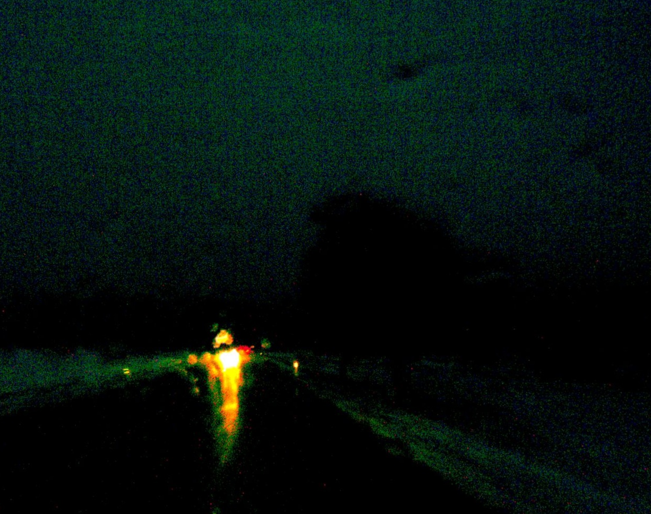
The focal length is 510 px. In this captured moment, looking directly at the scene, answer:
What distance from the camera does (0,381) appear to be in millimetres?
21192

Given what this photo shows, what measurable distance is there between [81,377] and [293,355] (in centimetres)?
1270

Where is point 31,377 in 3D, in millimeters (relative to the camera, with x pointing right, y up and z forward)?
(-15355, -6054, 24424)

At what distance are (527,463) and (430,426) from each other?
3022 mm

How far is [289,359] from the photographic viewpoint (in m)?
27.0

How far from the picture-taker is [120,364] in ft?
83.3

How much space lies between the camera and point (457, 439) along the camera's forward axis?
9253mm

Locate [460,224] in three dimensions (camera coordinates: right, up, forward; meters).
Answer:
(4.24, 0.96, 18.00)

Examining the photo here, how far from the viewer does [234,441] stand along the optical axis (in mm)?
7966

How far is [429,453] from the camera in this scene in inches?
287

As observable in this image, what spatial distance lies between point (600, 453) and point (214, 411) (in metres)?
8.01

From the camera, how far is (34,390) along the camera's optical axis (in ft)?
66.0

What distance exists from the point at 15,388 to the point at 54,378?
580 cm

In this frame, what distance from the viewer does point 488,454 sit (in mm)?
7999

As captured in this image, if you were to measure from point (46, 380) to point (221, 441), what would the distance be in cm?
2046

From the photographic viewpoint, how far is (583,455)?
9.36m

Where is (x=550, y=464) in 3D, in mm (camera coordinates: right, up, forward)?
(3304, -3049, 7870)

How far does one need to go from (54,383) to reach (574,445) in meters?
22.0
